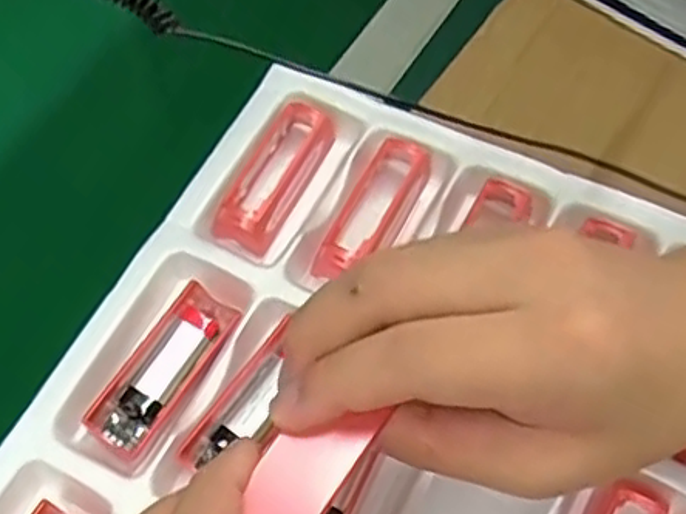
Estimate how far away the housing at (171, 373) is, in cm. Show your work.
Endpoints: (214, 298), (106, 448)
True size ≈ 8.1 cm
Size in pixels = √((214 − 106)² + (448 − 298)²) = 185 px
Focal length ≈ 870 px
Distance = focal length × true size ÷ size in pixels = 870 × 8.1 ÷ 185 = 38.1 cm
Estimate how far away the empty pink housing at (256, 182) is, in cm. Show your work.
Endpoints: (316, 107), (232, 244)
True size ≈ 7.9 cm
Size in pixels = √((316 − 232)² + (244 − 107)²) = 161 px
Distance = focal length × true size ÷ size in pixels = 870 × 7.9 ÷ 161 = 42.7 cm
